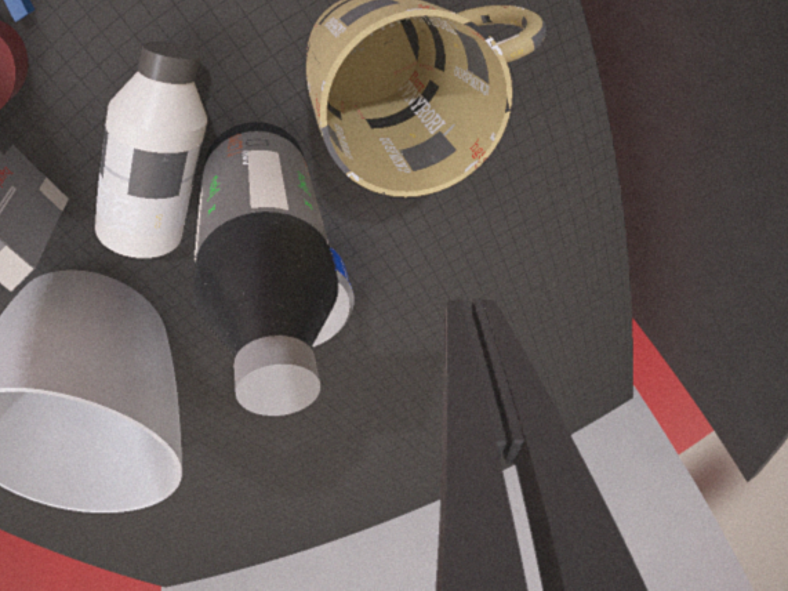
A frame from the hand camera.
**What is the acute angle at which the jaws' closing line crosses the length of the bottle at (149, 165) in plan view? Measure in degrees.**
68

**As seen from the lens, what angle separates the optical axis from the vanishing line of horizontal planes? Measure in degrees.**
44

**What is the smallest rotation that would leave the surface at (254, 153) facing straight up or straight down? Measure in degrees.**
90

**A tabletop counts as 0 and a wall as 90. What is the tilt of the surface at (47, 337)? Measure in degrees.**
85

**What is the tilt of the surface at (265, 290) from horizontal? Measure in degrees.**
61

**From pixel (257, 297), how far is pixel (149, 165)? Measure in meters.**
0.10

